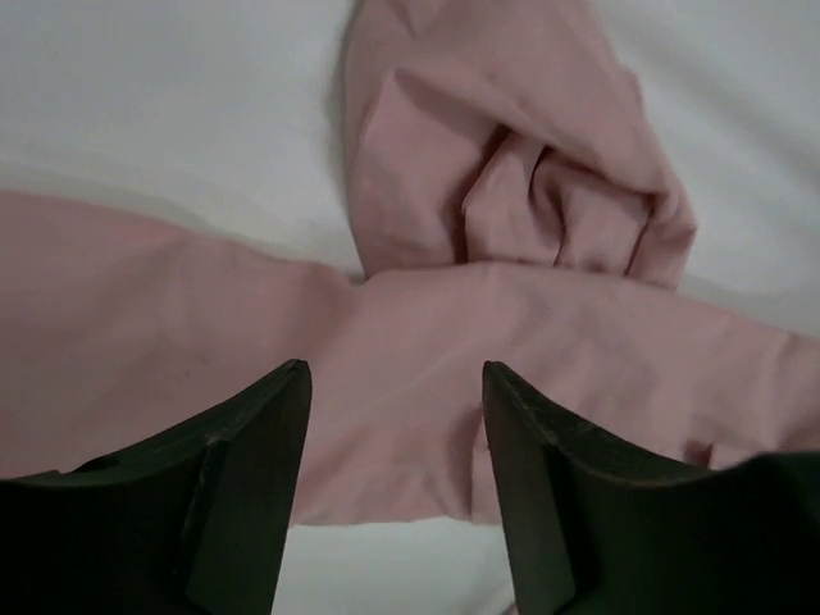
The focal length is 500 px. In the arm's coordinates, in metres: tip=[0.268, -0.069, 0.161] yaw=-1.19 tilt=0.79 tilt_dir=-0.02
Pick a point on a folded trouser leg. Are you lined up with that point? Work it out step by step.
Folded trouser leg: at (513, 205)
Going straight down, the gripper lands at: (316, 307)
Offset right in the image ~ 0.112 m
Offset up in the image ~ 0.052 m
Image right, in the arm's axes = (cos(yaw), sin(yaw)) = (cos(-1.19), sin(-1.19)) = (0.372, -0.928)
Image up, in the arm's axes = (-sin(yaw), cos(yaw)) = (0.928, 0.372)
Move = offset right * image right + offset up * image up = 0.112 * (0.372, -0.928) + 0.052 * (0.928, 0.372) = (0.090, -0.085) m
New position = tip + move = (0.268, -0.069) + (0.090, -0.085) = (0.358, -0.154) m
Length of the move = sqrt(0.090**2 + (-0.085)**2) = 0.124 m
Lined up (within 0.02 m)? 0.124 >= 0.02, so no
